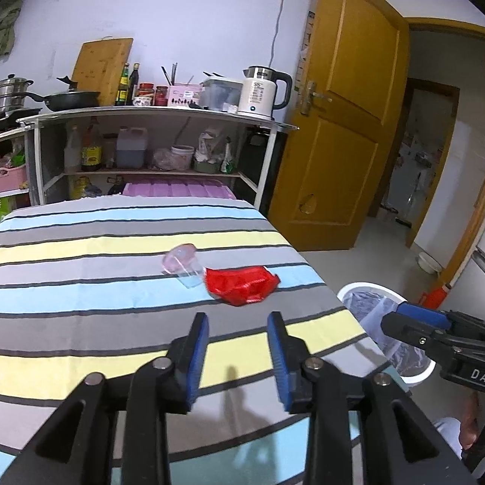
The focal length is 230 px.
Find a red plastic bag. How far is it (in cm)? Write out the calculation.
Location: (251, 284)
Edge pixels: (206, 287), (277, 284)
Span in the image = sqrt((277 - 206)^2 + (287 - 284)^2) = 71 px
Actual span ≈ 8.9 cm
Distance from the camera = focal length * actual span / span in the image = 230 * 8.9 / 71 = 28.8 cm
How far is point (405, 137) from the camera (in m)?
2.167
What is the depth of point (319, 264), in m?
1.362
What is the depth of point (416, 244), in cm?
198.9
